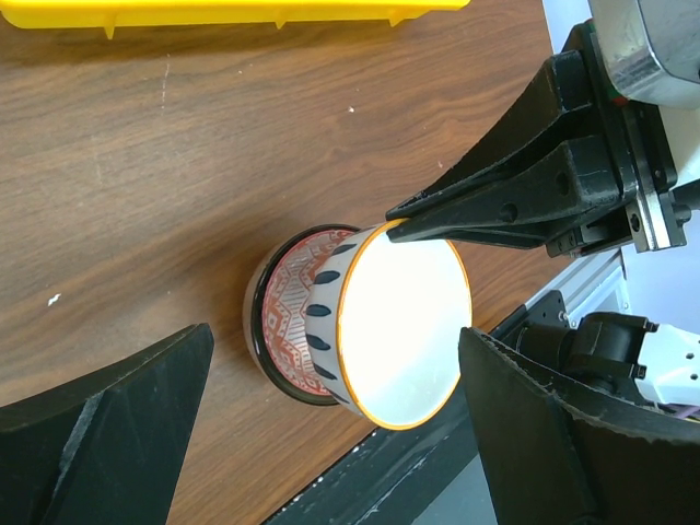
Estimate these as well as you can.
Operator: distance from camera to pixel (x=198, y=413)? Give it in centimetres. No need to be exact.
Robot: 31
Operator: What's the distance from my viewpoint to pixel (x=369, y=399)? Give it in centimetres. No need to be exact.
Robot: 21
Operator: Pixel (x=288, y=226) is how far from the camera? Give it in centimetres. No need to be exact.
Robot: 35
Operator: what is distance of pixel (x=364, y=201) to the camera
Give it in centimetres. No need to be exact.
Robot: 40
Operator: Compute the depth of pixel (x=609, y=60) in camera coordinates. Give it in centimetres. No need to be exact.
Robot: 10
